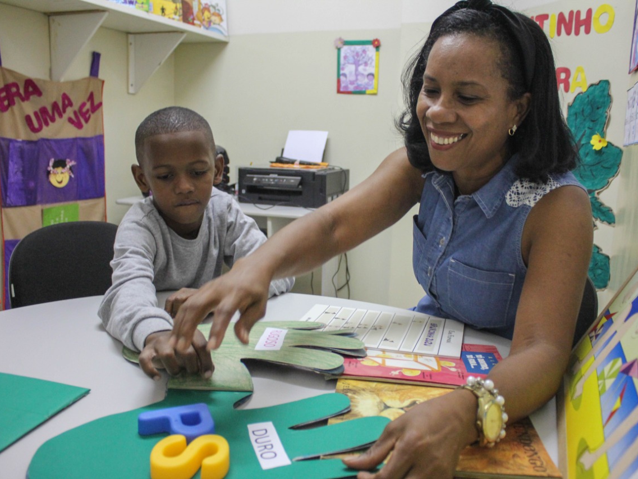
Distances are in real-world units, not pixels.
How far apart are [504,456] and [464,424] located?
0.07 meters

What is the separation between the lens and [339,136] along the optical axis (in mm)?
2996

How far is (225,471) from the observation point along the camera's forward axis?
22.9 inches

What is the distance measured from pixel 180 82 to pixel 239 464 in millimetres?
3032

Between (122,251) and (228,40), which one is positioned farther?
(228,40)

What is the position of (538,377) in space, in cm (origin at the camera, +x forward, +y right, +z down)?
(72, 31, 19)

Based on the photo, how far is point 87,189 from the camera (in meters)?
2.61

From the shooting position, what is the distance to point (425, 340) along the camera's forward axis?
97 centimetres

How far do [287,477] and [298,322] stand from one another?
1.55ft

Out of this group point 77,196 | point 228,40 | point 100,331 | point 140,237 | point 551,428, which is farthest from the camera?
point 228,40

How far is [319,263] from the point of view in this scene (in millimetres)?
1110

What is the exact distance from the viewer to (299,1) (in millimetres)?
2925

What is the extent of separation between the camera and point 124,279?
1055mm

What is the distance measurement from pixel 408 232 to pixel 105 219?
1.57 meters

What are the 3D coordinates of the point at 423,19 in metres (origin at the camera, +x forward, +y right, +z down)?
(2.47, 0.50, -1.04)

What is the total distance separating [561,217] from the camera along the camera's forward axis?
89 centimetres

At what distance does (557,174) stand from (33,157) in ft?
7.12

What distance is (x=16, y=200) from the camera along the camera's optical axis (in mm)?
2259

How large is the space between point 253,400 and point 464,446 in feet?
1.00

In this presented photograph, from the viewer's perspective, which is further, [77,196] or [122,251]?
[77,196]

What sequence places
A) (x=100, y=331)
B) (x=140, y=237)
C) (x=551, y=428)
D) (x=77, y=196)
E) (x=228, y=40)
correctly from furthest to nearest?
1. (x=228, y=40)
2. (x=77, y=196)
3. (x=140, y=237)
4. (x=100, y=331)
5. (x=551, y=428)

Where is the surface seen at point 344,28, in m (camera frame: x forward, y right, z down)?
(2.86, 0.14, -1.16)

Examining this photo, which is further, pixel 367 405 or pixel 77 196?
pixel 77 196
